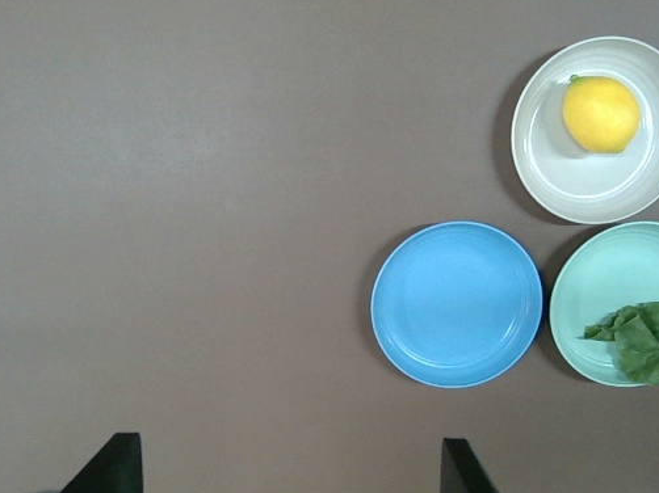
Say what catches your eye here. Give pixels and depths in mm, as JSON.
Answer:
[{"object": "lettuce", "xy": [649, 335], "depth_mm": 586}, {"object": "lemon", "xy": [599, 114], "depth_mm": 512}, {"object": "beige plate", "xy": [583, 189], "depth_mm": 578}, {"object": "mint plate", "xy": [615, 265], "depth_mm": 594}]

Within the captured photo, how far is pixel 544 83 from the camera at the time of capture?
0.56 metres

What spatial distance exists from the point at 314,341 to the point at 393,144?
0.816 ft

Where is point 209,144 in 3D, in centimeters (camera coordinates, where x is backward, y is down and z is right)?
(-57.7, -11.4, -13.5)

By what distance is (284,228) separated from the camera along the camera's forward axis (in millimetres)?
592

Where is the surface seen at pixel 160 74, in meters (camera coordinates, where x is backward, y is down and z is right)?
(-0.566, -0.190, -0.186)

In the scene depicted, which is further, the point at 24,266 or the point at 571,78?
the point at 24,266

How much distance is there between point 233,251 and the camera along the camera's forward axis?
0.59 metres

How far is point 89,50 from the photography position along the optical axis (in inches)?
22.10

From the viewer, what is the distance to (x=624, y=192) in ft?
1.89

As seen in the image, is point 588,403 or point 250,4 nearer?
point 250,4

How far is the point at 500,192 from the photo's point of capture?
588mm

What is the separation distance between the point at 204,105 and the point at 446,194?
0.956 feet

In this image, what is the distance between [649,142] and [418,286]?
30.0 cm

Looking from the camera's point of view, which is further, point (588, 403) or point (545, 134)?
point (588, 403)

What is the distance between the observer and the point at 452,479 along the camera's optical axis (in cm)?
13.2

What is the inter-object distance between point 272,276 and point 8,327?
12.96 inches

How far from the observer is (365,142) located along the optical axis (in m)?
0.58
